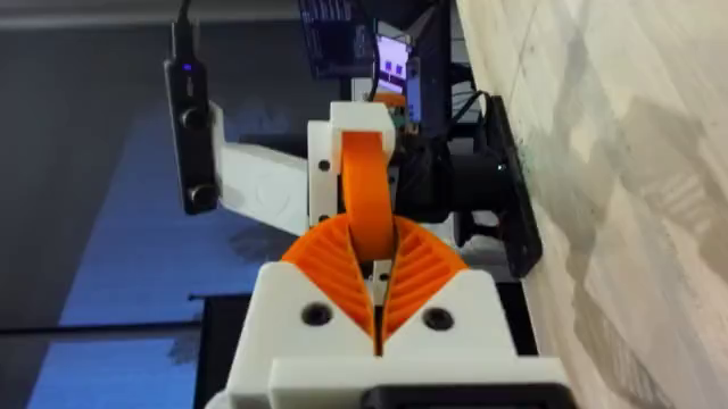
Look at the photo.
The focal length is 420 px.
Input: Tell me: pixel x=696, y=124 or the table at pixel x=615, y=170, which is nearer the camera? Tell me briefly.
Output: That would be pixel x=696, y=124.
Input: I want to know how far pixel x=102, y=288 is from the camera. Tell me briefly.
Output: Estimated at 222 cm.
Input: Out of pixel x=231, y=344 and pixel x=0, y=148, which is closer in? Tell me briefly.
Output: Pixel x=231, y=344, by the look of it.
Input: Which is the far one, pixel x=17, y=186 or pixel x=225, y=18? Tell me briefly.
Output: pixel x=225, y=18
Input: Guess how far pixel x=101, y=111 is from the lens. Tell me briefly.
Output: I'd estimate 261 cm.
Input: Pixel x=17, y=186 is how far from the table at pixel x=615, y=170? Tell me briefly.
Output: Roughly 307 cm in a straight line.
